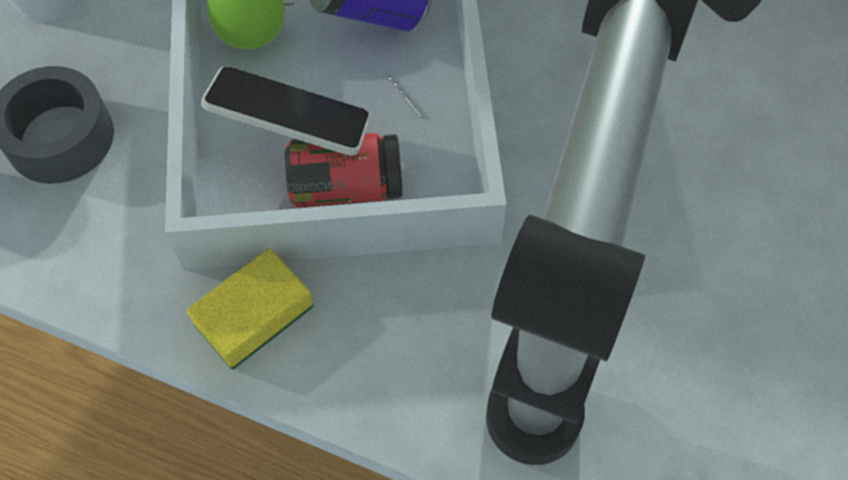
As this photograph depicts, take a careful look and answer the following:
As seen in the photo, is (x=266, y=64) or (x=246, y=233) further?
(x=266, y=64)

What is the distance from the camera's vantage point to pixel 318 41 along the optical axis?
1.069m

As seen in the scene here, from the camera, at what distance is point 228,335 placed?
34.80 inches

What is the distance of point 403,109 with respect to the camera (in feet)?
3.373

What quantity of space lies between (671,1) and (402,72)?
0.426 m

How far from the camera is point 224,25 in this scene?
1.007 meters

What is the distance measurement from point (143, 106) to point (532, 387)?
53.2cm

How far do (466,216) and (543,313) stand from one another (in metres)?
0.372

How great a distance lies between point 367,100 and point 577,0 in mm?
260

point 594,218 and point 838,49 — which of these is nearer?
point 594,218

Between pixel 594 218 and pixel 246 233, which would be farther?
pixel 246 233

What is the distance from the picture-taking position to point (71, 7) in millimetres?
1093

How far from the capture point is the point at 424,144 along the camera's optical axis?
100.9 centimetres

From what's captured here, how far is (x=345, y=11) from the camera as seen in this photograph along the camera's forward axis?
1005mm

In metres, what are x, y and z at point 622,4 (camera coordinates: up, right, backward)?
(0.156, 0.131, -0.670)

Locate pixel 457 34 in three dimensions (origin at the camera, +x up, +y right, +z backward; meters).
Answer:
(0.218, 0.035, -1.072)

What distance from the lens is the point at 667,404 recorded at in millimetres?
887

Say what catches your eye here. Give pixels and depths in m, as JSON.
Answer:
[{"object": "jar", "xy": [343, 173], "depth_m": 0.924}]
